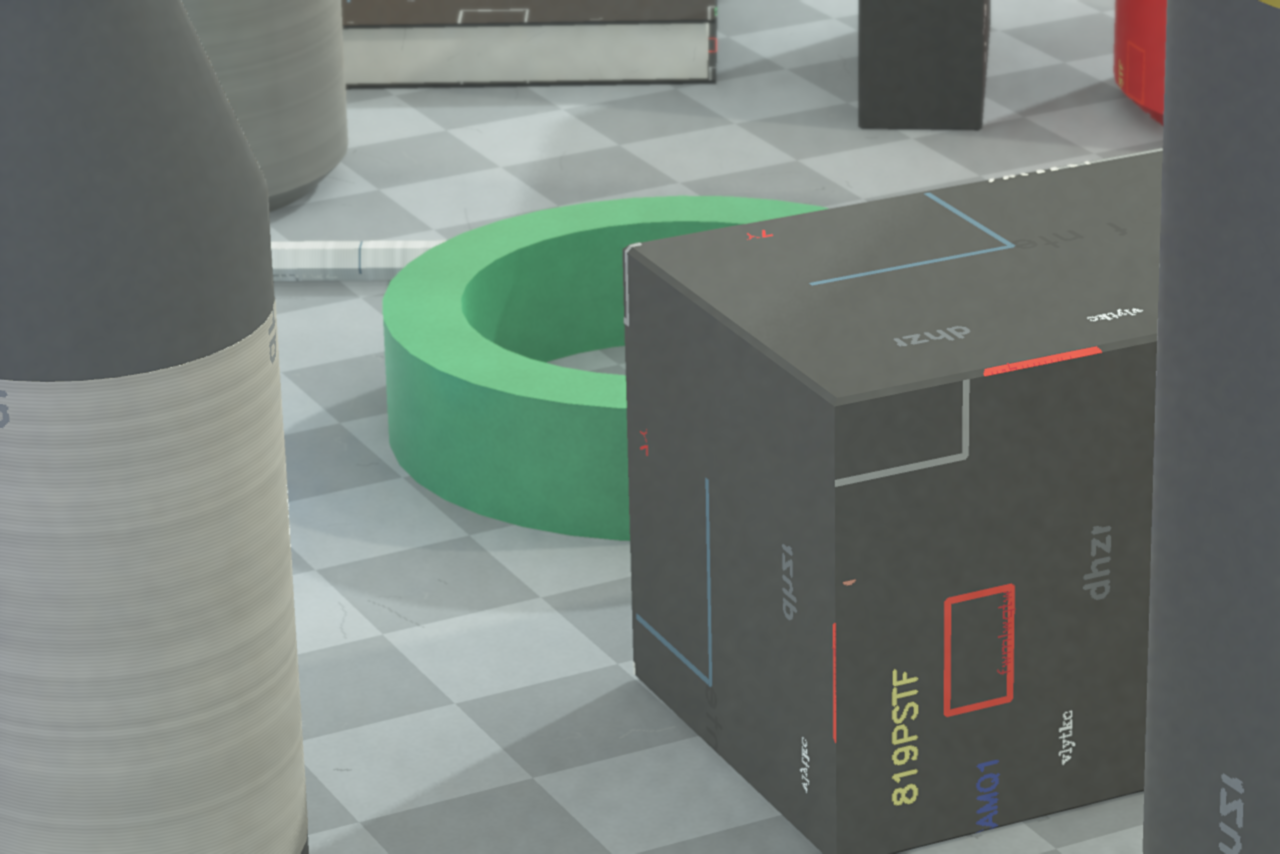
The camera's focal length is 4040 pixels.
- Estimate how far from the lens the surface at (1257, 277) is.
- 43.0 centimetres
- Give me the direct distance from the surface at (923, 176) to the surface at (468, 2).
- 12.7 centimetres
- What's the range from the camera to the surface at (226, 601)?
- 51.8 centimetres
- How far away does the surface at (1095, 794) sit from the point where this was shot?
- 58.3 centimetres
